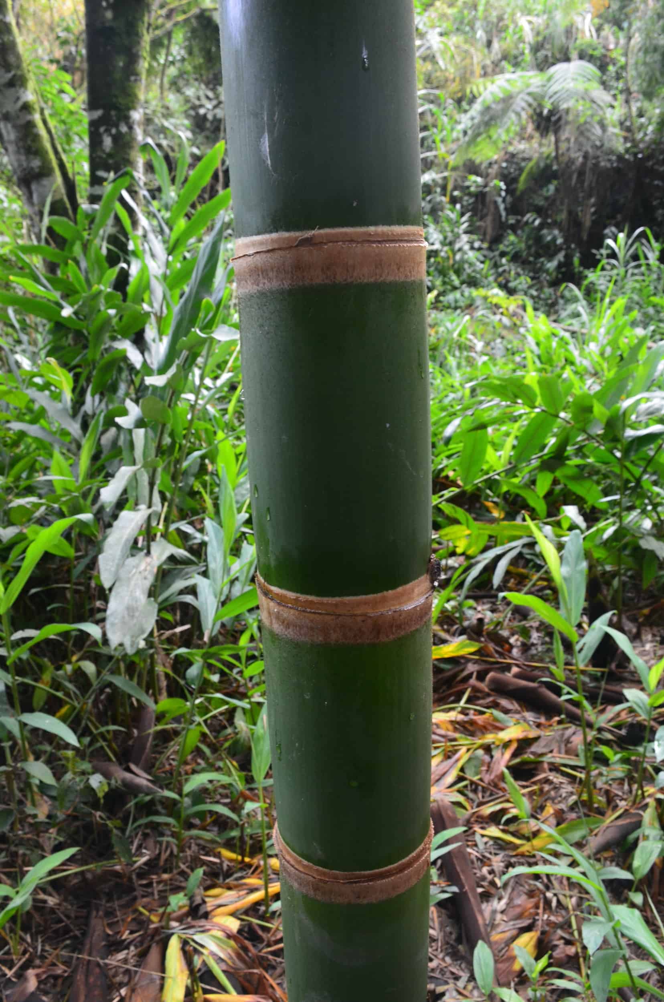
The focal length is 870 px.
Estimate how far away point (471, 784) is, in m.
1.436
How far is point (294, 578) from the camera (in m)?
0.766
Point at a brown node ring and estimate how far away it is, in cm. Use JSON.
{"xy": [331, 257], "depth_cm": 70.8}
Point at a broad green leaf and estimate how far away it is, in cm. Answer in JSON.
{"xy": [193, 295], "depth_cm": 123.2}
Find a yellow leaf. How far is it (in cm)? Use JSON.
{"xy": [244, 902], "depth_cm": 120.5}
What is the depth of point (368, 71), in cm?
69.2
